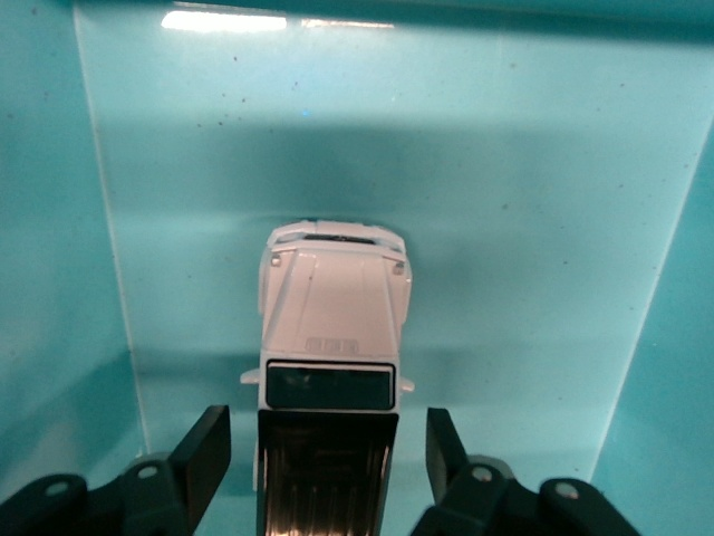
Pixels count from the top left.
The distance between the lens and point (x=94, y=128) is 0.14 meters.
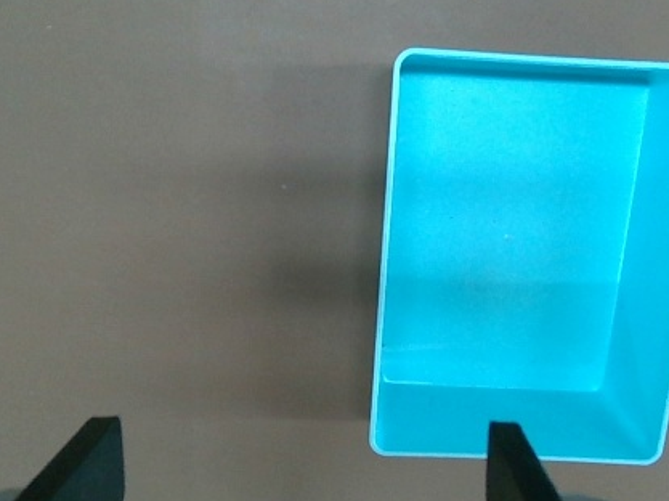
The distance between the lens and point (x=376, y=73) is 0.52 meters.
